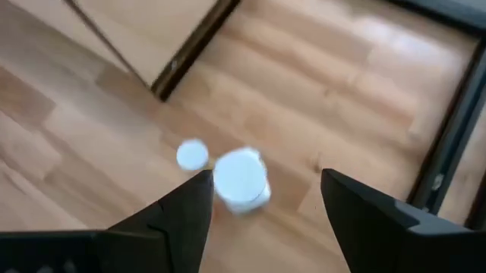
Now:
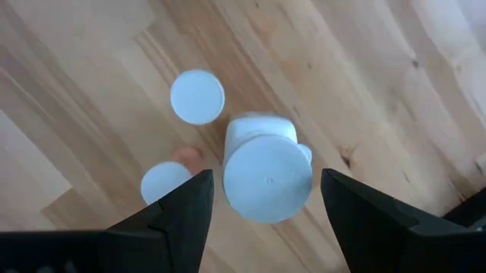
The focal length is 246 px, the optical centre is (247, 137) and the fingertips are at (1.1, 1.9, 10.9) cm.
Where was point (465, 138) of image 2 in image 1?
[391, 119]
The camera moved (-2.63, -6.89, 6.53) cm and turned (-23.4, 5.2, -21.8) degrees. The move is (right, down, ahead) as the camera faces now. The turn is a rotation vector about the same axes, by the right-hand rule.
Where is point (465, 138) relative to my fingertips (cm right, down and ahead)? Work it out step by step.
Match in image 1: (391, 119)
Lens distortion: small
With the camera's turn undone = (391, 119) rotated by (23.4, -5.2, 21.8) degrees = (387, 71)
Disparity in x = 387 - 465 = -78 px
Pixels from centre = 387 - 247 = 140 px
Depth = (focal length * move right - pixels from centre * move ahead) / disparity = (246 * (-2.63) - 140 * 6.53) / (-78) = (-646.98 - 914.2) / (-78) = -1561.18 / (-78) = 20.0 cm
Right of the camera ≈ 17.9 cm
Down from the camera ≈ 0.1 cm
From the fingertips = (right, down, depth) - fingertips = (17.9, 0.1, 20.0) - (1.1, 1.9, 10.9) = (16.8, -1.8, 9.1) cm
Between the fingers? no
